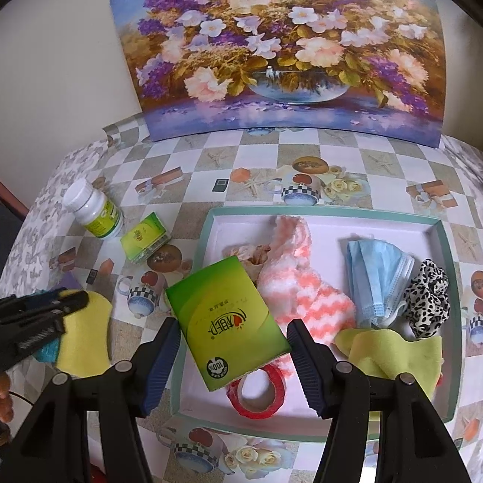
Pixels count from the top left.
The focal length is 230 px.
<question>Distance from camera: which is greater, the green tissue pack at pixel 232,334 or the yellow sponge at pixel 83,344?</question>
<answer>the yellow sponge</answer>
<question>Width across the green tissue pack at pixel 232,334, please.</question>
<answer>45 mm</answer>
